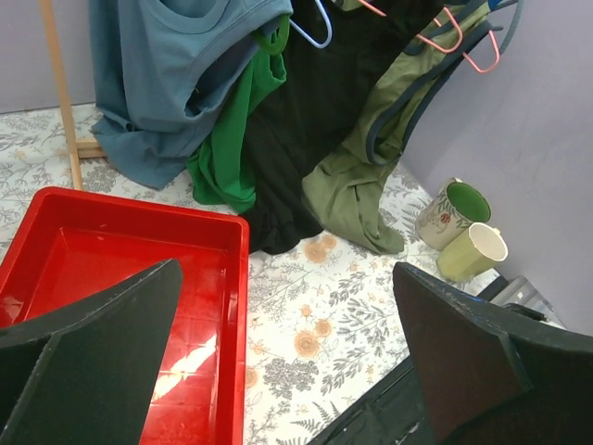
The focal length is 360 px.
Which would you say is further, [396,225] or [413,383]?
[396,225]

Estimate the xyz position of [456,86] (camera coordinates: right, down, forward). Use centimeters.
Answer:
(36.0, -30.0, 77.7)

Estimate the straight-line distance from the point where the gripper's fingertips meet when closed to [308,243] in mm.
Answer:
526

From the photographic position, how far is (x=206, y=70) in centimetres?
47.3

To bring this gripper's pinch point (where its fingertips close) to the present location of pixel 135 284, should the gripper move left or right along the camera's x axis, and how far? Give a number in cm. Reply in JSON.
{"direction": "left", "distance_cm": 4.7}

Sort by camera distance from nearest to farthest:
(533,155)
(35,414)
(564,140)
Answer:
1. (35,414)
2. (564,140)
3. (533,155)

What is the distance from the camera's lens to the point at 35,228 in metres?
0.468

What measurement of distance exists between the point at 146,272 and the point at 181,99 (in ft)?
1.344

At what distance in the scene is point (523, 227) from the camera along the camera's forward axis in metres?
0.767

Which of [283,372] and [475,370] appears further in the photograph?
[283,372]

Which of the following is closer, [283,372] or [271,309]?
[283,372]

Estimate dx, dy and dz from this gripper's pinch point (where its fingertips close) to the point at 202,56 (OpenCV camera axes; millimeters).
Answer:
(-102, -221, 282)

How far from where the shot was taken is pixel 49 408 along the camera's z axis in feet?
0.232

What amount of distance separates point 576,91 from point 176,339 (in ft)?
2.525

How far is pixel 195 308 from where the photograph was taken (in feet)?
1.755

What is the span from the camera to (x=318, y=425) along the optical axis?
501mm

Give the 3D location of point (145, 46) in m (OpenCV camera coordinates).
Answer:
(-0.193, -0.241, 0.485)

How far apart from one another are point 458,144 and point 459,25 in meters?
0.341

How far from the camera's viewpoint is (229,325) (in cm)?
50.0

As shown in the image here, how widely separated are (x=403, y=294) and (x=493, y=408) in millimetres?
63

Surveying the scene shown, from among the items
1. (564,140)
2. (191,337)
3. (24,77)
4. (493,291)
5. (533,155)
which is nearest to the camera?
(191,337)

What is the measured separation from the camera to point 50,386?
0.071m

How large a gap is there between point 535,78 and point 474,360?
770 mm

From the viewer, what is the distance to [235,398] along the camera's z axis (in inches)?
16.49

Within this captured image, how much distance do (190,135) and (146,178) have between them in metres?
0.109

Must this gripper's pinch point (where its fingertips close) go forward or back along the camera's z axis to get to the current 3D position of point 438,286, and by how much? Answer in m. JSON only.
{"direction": "back", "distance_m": 0.038}

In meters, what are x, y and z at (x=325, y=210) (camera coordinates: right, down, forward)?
(0.070, -0.029, 0.696)
